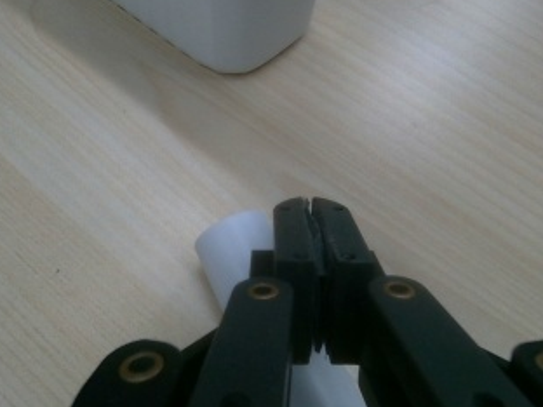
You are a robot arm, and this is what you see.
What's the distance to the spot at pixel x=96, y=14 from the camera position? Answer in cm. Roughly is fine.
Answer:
Approx. 18 centimetres
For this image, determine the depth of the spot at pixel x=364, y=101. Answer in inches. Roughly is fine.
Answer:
Approx. 7 inches
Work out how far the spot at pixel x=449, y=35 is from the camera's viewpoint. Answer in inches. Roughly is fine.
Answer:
Approx. 8 inches
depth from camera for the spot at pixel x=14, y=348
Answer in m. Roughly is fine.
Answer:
Approx. 0.12 metres
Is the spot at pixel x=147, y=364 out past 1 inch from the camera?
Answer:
Yes
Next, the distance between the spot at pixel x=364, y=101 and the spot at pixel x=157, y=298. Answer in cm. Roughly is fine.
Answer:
Approx. 13 centimetres
